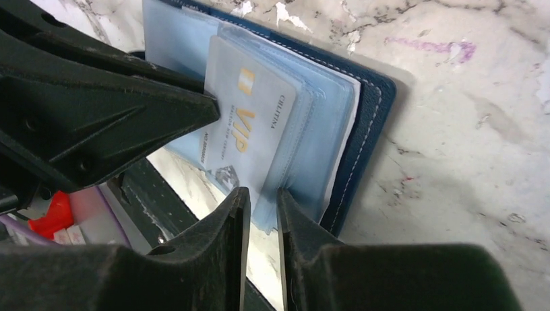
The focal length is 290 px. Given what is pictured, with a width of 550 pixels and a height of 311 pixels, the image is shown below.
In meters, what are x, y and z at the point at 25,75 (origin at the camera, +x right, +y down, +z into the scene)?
(-0.092, -0.030, 0.106)

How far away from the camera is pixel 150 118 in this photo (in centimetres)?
14.3

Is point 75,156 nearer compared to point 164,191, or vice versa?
point 75,156

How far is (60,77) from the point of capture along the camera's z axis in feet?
0.37

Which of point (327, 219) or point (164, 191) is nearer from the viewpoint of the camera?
point (327, 219)

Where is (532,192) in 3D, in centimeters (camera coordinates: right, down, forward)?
(7.5, 1.1, 8.5)

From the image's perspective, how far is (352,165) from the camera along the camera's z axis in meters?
0.12

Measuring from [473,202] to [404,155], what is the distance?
2.7cm

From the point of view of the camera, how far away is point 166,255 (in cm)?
6.7

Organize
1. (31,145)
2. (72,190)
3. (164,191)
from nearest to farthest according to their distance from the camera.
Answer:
(31,145) < (72,190) < (164,191)

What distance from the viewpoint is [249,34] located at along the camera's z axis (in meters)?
0.13

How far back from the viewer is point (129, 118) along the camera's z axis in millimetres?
139

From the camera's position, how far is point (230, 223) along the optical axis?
9.6 centimetres

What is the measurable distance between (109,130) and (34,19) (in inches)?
2.12

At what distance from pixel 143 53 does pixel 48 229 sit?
25.64 inches

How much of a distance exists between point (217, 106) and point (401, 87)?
91 millimetres

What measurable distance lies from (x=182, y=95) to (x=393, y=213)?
0.11m

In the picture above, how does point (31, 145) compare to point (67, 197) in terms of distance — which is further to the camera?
point (67, 197)

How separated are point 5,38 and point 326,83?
122mm

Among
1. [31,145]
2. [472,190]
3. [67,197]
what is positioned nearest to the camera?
[472,190]

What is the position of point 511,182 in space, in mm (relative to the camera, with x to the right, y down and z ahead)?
(71, 8, 88)

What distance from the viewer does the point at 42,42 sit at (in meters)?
0.12

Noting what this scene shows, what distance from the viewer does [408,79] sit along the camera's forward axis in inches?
3.84
